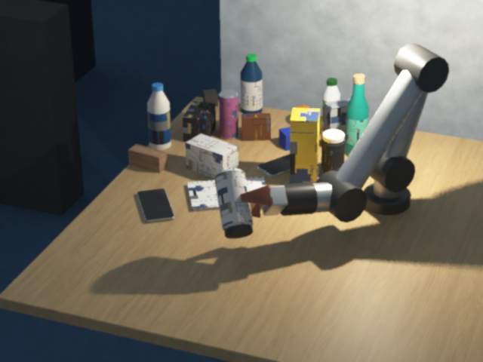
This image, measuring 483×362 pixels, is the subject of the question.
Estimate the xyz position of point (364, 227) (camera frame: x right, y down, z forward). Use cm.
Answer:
(30.2, 11.3, 285.0)

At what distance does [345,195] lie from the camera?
2.725m

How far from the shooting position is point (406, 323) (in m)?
2.501

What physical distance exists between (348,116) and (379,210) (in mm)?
340

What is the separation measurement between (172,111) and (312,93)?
5.635ft

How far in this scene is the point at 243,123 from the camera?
3.235 metres

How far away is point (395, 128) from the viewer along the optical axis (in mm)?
2774

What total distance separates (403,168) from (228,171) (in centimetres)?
45.6

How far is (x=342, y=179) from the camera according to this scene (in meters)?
2.758

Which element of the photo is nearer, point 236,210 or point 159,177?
point 236,210

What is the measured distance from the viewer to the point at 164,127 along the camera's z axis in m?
3.195

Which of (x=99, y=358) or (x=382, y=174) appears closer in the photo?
(x=382, y=174)

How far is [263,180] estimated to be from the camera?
3042 mm

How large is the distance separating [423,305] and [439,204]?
45.2 cm

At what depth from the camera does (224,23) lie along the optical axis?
363.9cm

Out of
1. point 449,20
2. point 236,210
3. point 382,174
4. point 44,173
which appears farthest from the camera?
point 44,173

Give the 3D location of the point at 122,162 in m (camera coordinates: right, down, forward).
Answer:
(-0.494, -0.077, 4.848)
